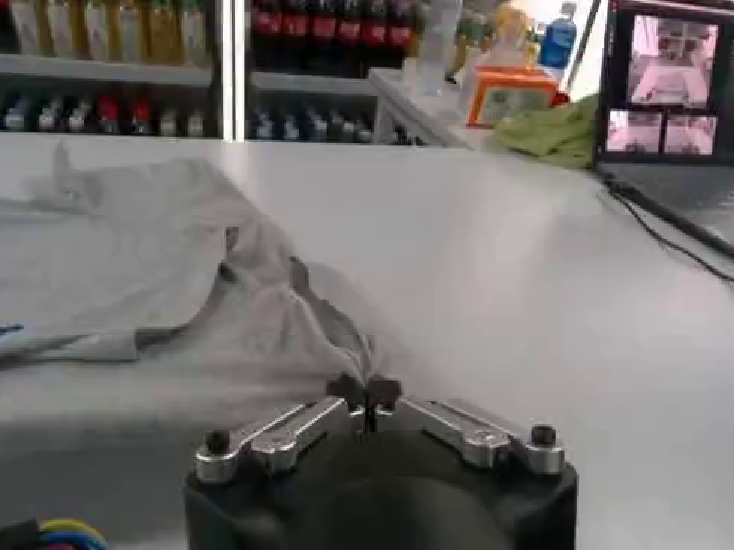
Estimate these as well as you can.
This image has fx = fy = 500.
**Could you estimate how far the spot at pixel 356,162 is from the camera?
a. 39.4cm
b. 62.9cm**
b.

**From the spot at pixel 12,100, how far is the spot at pixel 310,319?
a. 276.2cm
b. 145.1cm
c. 526.0cm
d. 1001.6cm**
b.

**From the camera, how far is the spot at pixel 265,73?
a. 126.5cm
b. 71.6cm
c. 394.6cm
d. 223.5cm**
a.

**Which is more close to camera, the spot at pixel 368,320 or the spot at pixel 224,87?
a. the spot at pixel 368,320
b. the spot at pixel 224,87**
a.

**Determine the distance from the spot at pixel 356,162 to the spot at pixel 265,73.
a. 117.2cm
b. 77.7cm**
b.

